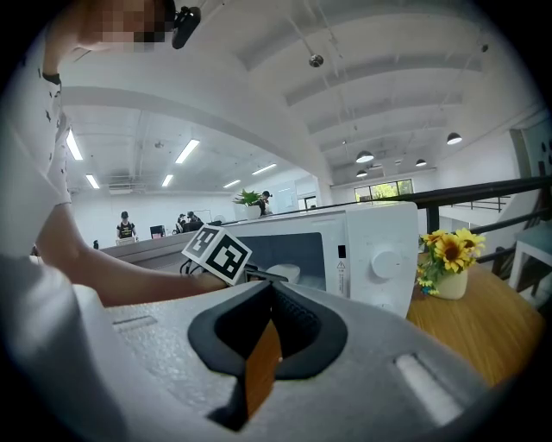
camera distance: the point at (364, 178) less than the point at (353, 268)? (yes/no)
No
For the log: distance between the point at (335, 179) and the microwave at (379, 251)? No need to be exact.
20 ft
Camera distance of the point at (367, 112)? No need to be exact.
9 ft
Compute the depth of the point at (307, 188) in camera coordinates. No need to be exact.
16 ft
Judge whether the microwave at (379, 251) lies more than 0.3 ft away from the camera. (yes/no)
Yes
